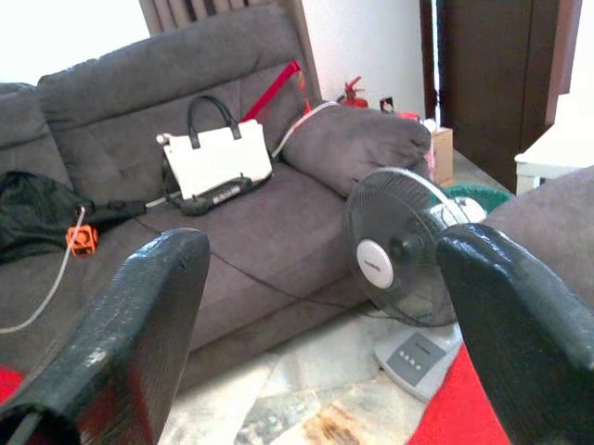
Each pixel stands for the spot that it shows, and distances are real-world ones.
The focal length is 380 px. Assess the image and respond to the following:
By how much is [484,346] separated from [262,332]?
978mm

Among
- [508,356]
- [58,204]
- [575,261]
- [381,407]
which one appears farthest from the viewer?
[58,204]

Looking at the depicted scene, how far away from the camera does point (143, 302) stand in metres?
0.06

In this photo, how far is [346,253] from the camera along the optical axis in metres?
0.94

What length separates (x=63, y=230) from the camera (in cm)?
109.6

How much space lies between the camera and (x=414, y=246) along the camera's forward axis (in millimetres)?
703

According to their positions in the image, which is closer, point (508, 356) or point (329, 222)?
point (508, 356)

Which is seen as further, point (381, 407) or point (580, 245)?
point (381, 407)

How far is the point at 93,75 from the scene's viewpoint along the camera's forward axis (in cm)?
118.1

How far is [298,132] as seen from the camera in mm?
1249

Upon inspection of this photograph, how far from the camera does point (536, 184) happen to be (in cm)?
114.4

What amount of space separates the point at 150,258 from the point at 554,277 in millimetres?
78

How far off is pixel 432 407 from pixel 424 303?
9.36 inches

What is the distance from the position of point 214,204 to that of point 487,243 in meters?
0.96

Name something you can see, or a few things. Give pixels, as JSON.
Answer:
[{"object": "pillow", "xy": [456, 412]}]

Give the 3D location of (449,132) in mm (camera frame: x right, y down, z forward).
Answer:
(510, -296, 1271)

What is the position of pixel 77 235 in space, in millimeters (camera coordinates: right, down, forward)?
(-599, 44, 1028)

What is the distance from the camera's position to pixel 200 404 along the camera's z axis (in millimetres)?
1042
